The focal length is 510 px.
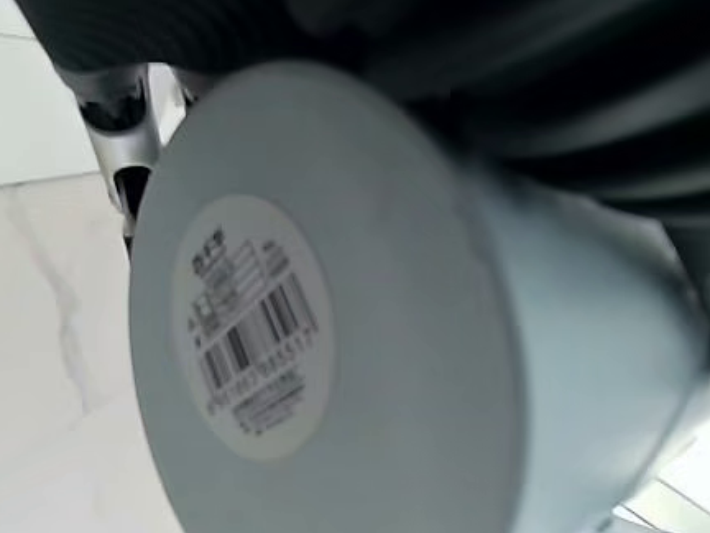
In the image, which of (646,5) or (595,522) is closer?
(646,5)

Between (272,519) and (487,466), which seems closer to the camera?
(487,466)

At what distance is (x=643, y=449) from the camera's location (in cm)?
8.1

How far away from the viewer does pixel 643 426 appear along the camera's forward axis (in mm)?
80

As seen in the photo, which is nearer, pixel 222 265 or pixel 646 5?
pixel 646 5

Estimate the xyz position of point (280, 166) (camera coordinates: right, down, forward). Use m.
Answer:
(-0.011, -0.014, 0.073)

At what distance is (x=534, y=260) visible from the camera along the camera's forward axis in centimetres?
6.3

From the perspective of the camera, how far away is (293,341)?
7.3 centimetres

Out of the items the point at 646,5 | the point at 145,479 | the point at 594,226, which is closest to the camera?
the point at 646,5

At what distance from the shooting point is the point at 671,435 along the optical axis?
88 millimetres

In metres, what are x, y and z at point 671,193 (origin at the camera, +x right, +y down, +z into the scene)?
(0.036, -0.008, 0.064)

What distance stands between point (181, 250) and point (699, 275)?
0.081 metres

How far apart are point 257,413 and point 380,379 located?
2.5 centimetres

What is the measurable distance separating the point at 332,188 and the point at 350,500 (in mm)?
43

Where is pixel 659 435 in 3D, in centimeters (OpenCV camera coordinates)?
(4.9, 2.7, 8.4)

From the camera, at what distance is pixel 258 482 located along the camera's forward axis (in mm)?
80

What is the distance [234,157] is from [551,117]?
4.3 centimetres

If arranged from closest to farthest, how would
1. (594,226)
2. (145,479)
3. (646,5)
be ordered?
(646,5) < (594,226) < (145,479)

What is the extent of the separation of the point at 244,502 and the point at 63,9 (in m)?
0.080

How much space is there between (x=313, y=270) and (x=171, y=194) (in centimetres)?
3.5

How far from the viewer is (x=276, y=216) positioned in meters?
0.074

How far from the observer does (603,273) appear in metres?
0.073

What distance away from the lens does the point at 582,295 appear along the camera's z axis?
0.226ft
